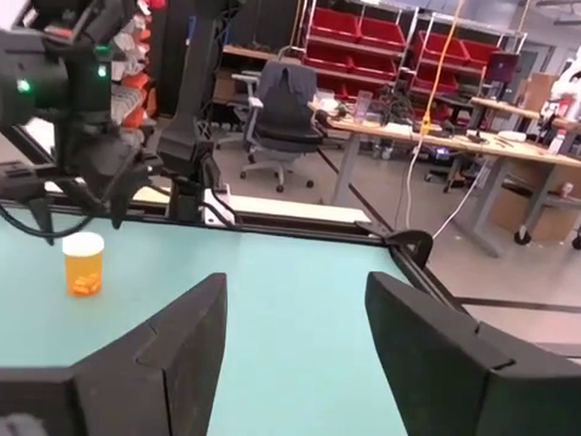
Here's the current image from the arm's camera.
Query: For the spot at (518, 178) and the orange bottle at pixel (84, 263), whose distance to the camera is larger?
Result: The spot at (518, 178)
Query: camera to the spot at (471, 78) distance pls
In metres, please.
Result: About 4.34 m
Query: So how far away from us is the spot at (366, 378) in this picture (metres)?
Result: About 0.43 m
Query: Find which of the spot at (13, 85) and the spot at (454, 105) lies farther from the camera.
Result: The spot at (454, 105)
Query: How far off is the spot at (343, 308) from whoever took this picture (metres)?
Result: About 0.53 m
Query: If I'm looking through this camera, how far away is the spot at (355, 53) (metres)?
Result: About 4.28 m
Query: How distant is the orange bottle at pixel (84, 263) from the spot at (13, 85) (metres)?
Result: About 0.21 m
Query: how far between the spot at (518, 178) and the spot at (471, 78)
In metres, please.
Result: About 1.54 m
